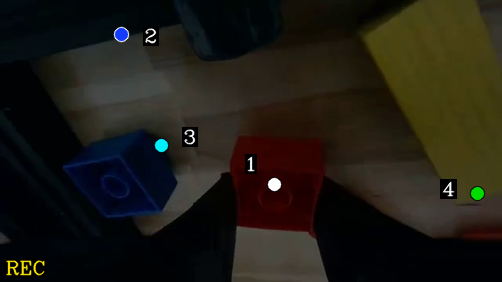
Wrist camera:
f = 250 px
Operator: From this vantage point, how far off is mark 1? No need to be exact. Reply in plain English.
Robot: It's roughly 90 millimeters from the lens.
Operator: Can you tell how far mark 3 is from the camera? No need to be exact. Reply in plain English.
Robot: 118 millimeters.
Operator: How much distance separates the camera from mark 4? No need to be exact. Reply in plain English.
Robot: That's 85 millimeters.
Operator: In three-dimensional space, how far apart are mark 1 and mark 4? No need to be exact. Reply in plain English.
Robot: About 69 millimeters, straight-line.
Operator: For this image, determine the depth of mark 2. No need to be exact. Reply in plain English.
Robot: Close to 71 millimeters.
